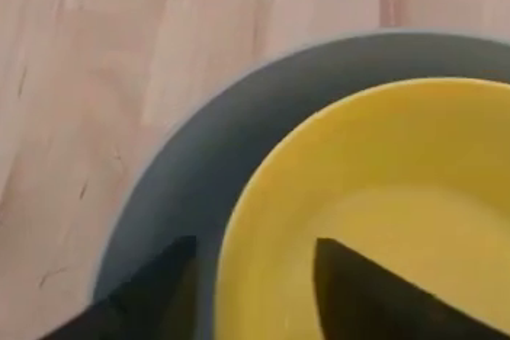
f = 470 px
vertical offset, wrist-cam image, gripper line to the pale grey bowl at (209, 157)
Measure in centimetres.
Up: 1.8cm.
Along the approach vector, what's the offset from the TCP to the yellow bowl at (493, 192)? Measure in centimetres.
1.3cm.
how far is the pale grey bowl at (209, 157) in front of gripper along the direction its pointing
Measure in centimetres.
1.7cm.
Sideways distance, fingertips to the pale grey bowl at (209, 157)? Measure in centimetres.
Left: 1.3cm.
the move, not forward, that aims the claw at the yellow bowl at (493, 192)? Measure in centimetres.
Right: 5.8cm / up: 1.0cm.
